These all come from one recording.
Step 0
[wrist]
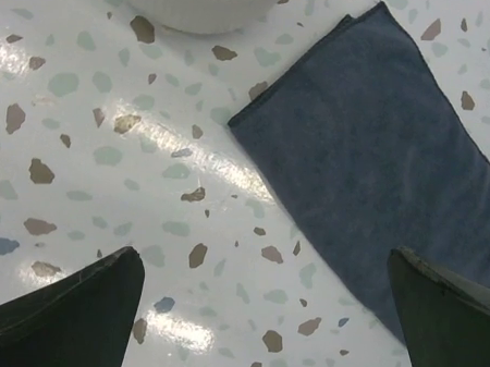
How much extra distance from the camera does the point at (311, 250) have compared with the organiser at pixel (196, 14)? about 0.088 m
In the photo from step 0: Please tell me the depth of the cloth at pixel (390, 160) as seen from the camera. about 0.365 m
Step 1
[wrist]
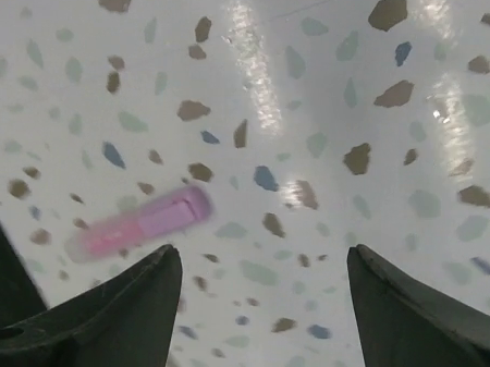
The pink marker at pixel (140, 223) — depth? about 0.282 m
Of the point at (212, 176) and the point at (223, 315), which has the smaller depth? the point at (212, 176)
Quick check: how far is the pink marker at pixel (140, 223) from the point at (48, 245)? about 0.103 m
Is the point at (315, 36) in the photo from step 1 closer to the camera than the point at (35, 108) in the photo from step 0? yes
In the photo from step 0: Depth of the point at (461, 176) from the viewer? about 0.384 m
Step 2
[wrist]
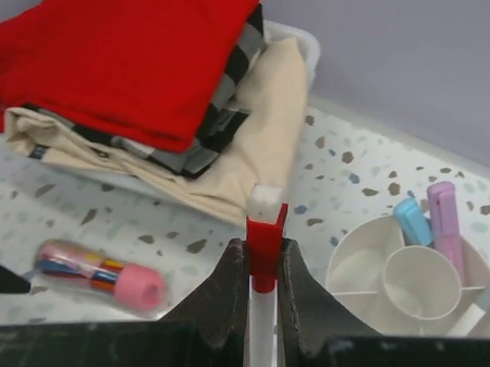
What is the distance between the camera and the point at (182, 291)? about 0.461 m
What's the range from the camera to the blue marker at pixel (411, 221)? about 0.369 m
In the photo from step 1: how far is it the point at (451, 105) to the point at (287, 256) about 0.135 m
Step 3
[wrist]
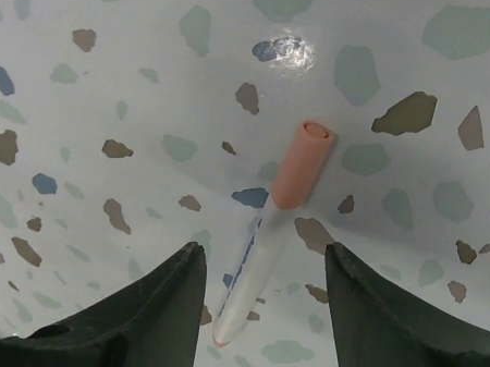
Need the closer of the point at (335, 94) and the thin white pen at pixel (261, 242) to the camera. the point at (335, 94)
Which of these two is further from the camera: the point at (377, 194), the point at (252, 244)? the point at (252, 244)
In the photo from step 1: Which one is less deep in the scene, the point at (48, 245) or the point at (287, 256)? the point at (287, 256)
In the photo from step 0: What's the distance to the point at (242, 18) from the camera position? about 0.280 m
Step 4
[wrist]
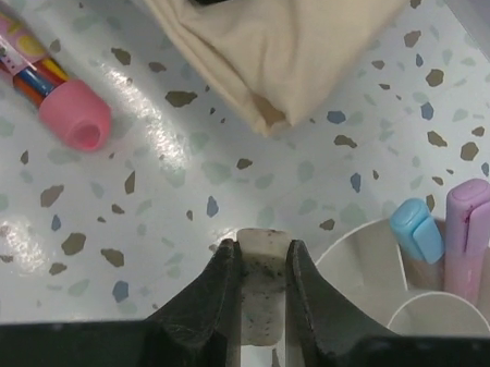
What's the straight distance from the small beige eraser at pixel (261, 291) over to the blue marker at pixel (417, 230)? about 0.117 m
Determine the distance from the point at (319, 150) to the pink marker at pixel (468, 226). about 0.156 m
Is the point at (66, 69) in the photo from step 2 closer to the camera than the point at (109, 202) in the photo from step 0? no
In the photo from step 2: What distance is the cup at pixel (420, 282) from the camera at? about 0.353 m
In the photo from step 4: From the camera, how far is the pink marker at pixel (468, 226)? about 0.211 m
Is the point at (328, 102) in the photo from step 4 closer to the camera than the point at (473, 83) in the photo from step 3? no
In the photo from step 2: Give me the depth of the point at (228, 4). about 0.456 m
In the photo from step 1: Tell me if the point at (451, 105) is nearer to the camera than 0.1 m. no
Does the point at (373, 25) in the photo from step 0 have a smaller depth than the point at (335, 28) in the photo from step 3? no
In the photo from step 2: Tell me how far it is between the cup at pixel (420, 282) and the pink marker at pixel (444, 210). about 0.064 m
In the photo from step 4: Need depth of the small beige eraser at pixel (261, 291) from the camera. about 0.143 m
